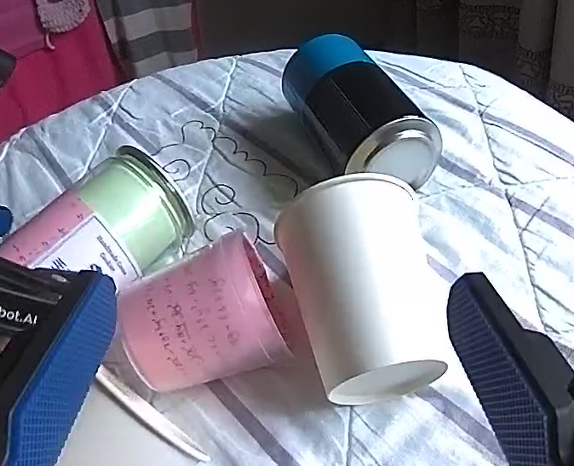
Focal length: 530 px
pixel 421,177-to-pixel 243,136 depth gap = 72 millimeters
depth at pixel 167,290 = 227 millimeters
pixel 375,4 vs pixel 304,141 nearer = Pixel 304,141
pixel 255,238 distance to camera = 308 millimeters
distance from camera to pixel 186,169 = 359 millimeters
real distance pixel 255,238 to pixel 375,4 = 1253 millimeters
